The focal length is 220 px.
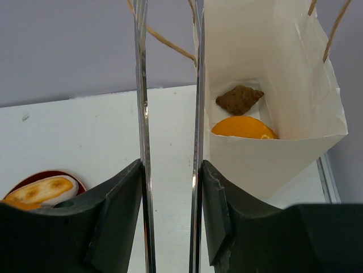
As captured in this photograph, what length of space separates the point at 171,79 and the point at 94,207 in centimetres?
58.9

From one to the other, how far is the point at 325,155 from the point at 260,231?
1.787ft

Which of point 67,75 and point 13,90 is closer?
point 67,75

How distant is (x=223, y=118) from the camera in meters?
0.546

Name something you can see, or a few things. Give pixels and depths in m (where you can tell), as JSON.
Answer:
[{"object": "orange bread", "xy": [243, 127]}, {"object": "brown bun", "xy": [239, 99], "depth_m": 0.514}]

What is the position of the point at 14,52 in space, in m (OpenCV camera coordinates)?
(-0.421, -0.220, 0.552)

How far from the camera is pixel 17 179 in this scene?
62.8 cm

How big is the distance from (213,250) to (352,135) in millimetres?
453

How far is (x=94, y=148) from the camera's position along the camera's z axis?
613 mm

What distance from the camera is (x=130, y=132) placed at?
0.610 meters

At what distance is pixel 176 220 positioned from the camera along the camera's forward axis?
0.486m

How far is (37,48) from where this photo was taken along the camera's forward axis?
538 mm

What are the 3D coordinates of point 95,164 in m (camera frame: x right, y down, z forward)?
(-0.230, 0.065, 0.592)

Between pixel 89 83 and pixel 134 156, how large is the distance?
0.874 feet

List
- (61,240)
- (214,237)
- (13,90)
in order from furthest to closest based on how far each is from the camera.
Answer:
(13,90) → (214,237) → (61,240)

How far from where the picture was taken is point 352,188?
0.423 m

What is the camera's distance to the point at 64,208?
0.222 ft
